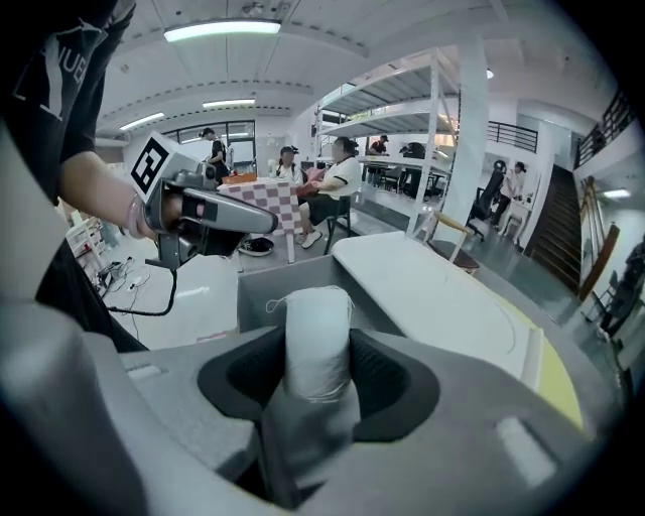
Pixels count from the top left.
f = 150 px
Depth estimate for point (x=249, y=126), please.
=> about 4.01 m
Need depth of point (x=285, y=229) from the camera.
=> about 1.25 m
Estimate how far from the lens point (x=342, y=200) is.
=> about 1.36 m
